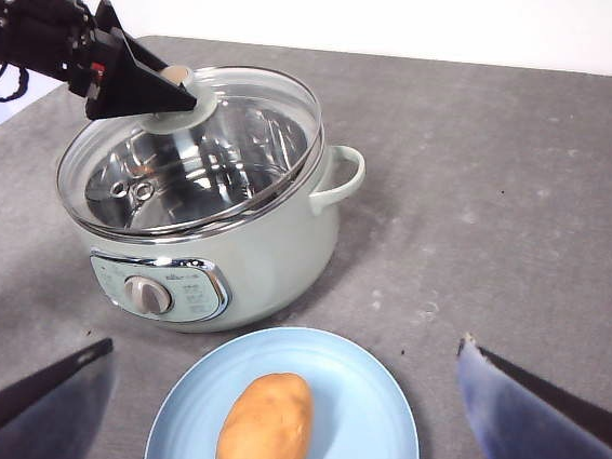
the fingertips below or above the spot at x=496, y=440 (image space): Above.
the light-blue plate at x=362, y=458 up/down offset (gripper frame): Down by 8 inches.
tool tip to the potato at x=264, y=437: 8 inches.
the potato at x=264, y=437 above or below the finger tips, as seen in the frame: Below.
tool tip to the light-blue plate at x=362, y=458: 10 inches.
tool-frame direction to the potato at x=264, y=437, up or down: Down.
